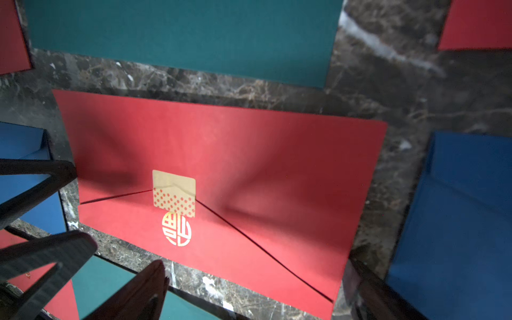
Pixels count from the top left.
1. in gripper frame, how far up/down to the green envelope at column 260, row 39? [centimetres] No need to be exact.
Up 10 cm
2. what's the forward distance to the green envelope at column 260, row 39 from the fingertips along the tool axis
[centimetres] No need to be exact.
~4 cm
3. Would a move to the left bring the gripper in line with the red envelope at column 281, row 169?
No
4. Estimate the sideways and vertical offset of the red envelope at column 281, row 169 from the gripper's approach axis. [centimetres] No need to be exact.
Right 1 cm / up 4 cm
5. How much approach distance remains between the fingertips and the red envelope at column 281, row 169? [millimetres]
~21 mm
